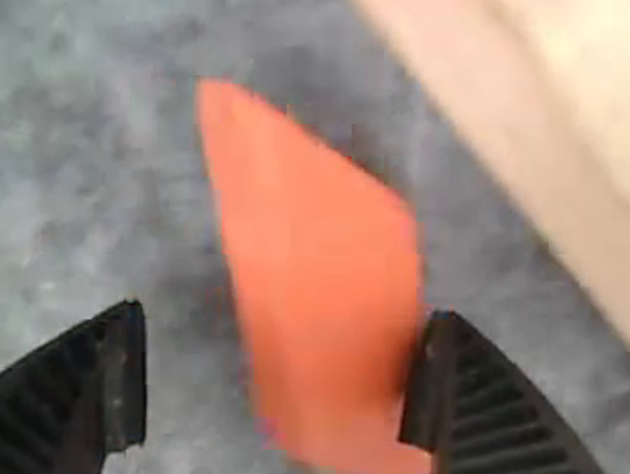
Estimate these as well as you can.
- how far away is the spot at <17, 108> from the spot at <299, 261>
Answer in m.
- 0.040 m
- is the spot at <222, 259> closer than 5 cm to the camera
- No
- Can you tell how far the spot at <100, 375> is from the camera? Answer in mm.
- 110 mm
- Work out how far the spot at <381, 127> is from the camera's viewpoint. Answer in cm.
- 11.9 cm
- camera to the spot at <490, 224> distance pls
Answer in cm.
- 12.8 cm
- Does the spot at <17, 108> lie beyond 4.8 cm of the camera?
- Yes
